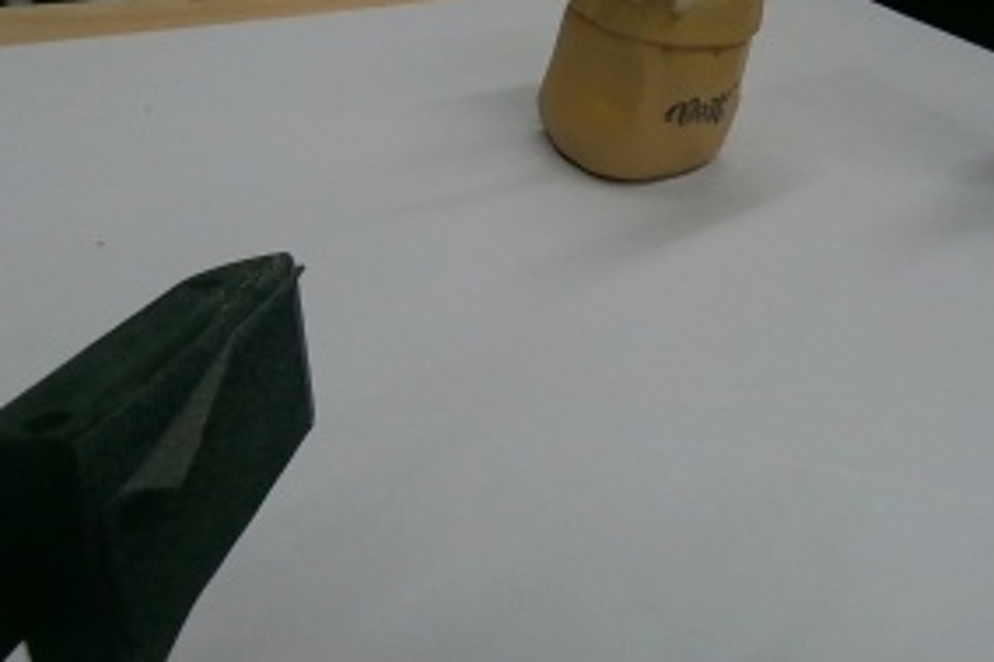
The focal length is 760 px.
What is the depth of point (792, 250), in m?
0.296
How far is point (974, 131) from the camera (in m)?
0.427
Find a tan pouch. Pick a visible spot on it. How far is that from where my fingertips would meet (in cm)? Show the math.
Where the fingertips would meet: pixel (661, 300), depth: about 11.4 cm
Tan pouch: pixel (638, 92), depth: about 28.9 cm
Forward = object depth - fingertip depth = 28.9 - 11.4 = 17.5 cm
Right of the fingertips: about 0.6 cm
Down from the fingertips: about -6.7 cm
Distance = sqrt(forward^2 + right^2 + down^2) = sqrt(17.5^2 + 0.6^2 + (-6.7)^2) = 18.7 cm
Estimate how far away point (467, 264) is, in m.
0.254
